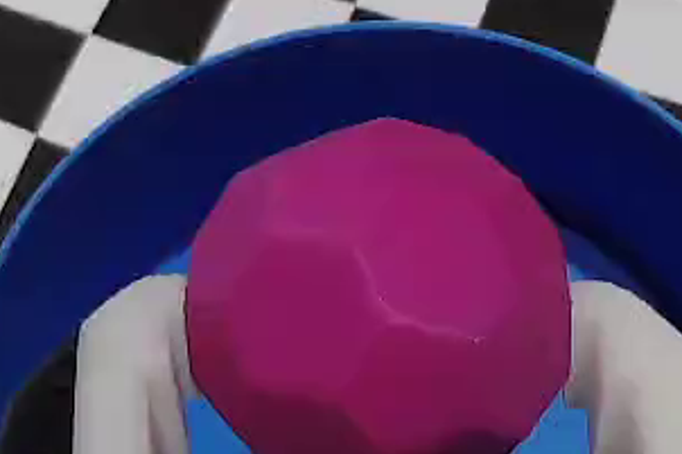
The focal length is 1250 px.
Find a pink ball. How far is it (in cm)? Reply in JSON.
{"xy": [382, 287], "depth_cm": 10.1}
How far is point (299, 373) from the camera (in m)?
0.102
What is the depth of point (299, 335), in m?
0.103
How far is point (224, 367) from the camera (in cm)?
10.7
